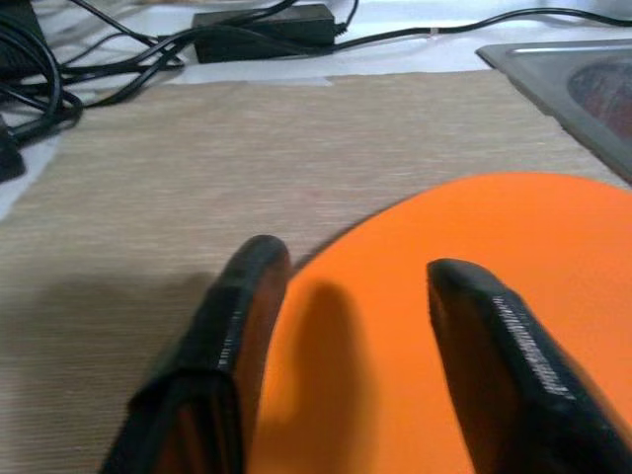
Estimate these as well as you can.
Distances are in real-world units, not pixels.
distance from pixel [187, 252] to pixel [244, 418]	5.6 in
pixel [187, 252] camera depth	7.7 in
dist pixel [153, 39] to pixel [328, 280]	14.6 in
pixel [442, 24] distance from viewpoint	17.0 in
pixel [328, 280] or pixel [240, 89] nearer camera	pixel [328, 280]
